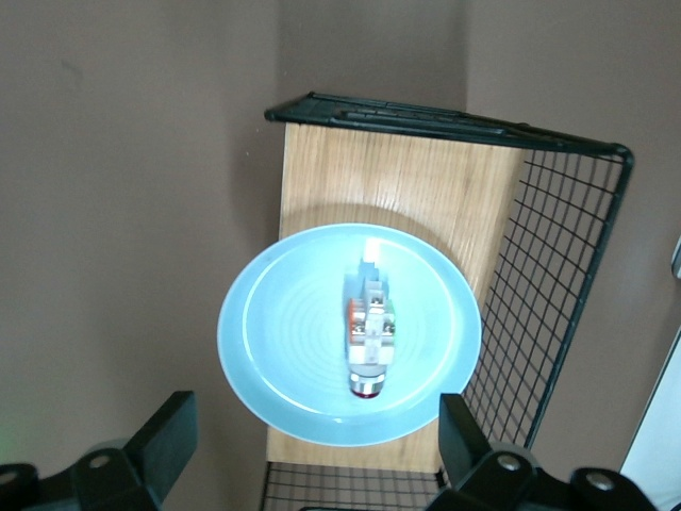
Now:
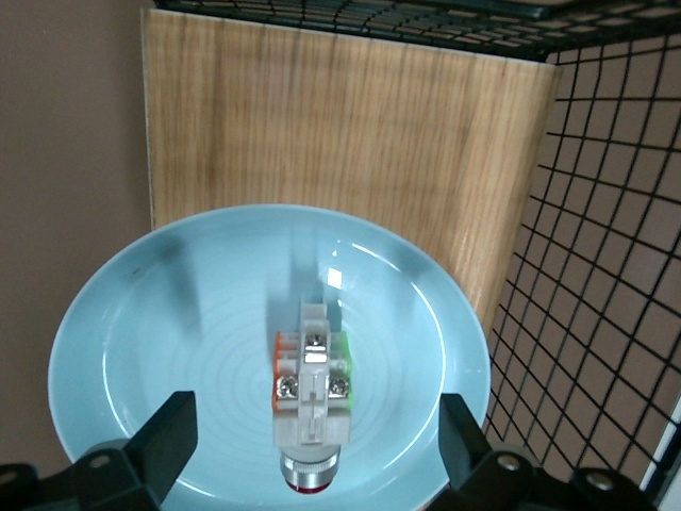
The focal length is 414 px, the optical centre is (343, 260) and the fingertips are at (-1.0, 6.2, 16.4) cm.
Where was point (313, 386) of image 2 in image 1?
[374, 327]
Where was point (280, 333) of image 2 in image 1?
[352, 299]
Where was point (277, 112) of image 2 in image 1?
[357, 169]
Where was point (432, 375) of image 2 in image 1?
[445, 333]
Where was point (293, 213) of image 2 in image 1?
[362, 229]
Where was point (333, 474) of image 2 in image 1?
[381, 387]
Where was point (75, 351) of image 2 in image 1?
[232, 308]
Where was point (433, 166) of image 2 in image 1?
[448, 200]
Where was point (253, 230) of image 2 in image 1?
[339, 239]
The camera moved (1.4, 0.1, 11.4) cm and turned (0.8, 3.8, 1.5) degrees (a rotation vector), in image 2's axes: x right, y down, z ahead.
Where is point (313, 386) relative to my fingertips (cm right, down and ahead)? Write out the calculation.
Same point in image 1: (374, 327)
Lens distortion: small
Corrected for the turn = (374, 327) rotated by (-0.8, -3.8, -1.5) degrees = (348, 332)
Disparity in y = 332 - 386 = -54 px
Pixels from centre = 332 - 260 = 72 px
Depth = (focal length * move down - pixels from centre * move ahead) / disparity = (414 * 0.1 - 72 * 11.4) / (-54) = (41.4 - 820.8) / (-54) = -779.4 / (-54) = 14.4 cm
Right of the camera = (x - centre x) * depth / focal length = (313 - 343) * 14.4 / 414 = -1.0 cm
Down from the camera = (y - centre y) * depth / focal length = (386 - 260) * 14.4 / 414 = 4.4 cm
From the fingertips = (right, down, depth) - fingertips = (-1.0, 4.4, 14.4) - (-1.0, 6.2, 16.4) = (0.0, -1.8, -2.0) cm
Would closing now pinch that exact spot? no
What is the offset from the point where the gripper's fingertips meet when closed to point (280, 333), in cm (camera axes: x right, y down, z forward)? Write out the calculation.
Same point in image 1: (352, 299)
Lens distortion: small
Corrected for the turn = (352, 299) rotated by (-0.8, -3.8, -1.5) degrees = (326, 305)
Disparity in x = 326 - 280 = 46 px
Pixels from centre = 326 - 343 = -17 px
Depth = (focal length * move right - pixels from centre * move ahead) / disparity = (414 * 1.4 - (-17) * 11.4) / 46 = (579.6 - (-193.8)) / 46 = 773.4 / 46 = 16.8 cm
Right of the camera = (x - centre x) * depth / focal length = (280 - 343) * 16.8 / 414 = -2.6 cm
Down from the camera = (y - centre y) * depth / focal length = (333 - 260) * 16.8 / 414 = 3.0 cm
From the fingertips = (right, down, depth) - fingertips = (-2.6, 3.0, 16.8) - (-1.0, 6.2, 16.4) = (-1.6, -3.2, 0.4) cm
Would closing now pinch that exact spot? no
